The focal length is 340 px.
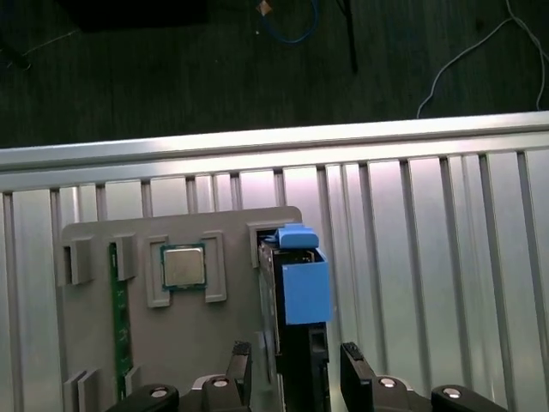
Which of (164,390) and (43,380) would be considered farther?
(43,380)

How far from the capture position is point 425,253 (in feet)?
1.037

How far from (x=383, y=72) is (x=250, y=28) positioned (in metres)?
0.486

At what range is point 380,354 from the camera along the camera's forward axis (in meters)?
0.309

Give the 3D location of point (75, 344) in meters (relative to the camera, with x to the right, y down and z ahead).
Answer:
(-0.167, 0.113, 0.283)

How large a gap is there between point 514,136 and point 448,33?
1.130 m

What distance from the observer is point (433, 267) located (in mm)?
316

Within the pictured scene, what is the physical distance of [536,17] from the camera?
125.5 cm

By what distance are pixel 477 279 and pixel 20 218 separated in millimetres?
417

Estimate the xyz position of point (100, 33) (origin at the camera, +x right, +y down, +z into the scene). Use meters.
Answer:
(-0.573, -0.582, 1.106)

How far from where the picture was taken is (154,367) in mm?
286

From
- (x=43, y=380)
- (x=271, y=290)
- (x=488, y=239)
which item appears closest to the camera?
(x=271, y=290)

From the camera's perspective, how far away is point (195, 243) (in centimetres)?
28.8

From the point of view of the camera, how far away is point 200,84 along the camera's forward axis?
1124mm

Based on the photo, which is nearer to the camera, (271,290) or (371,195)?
(271,290)

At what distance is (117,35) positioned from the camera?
1110 mm

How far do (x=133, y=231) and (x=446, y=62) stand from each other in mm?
1307

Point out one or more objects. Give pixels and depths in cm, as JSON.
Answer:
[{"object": "disk", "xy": [296, 293], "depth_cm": 14.7}, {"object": "processor", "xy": [182, 267], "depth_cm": 27.9}, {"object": "memory stick", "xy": [121, 326], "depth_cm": 27.0}]
